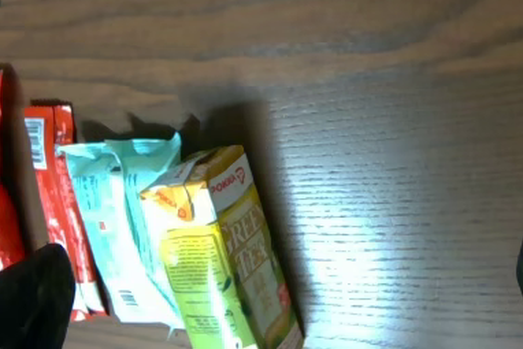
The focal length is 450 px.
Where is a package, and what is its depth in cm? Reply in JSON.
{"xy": [200, 203], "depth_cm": 20.8}
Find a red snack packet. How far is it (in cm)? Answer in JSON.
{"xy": [48, 121], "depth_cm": 28.1}
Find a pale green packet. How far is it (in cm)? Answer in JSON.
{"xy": [115, 167], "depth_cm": 25.3}
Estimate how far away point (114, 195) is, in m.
0.251
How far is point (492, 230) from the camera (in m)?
0.229
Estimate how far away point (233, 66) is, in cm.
24.5
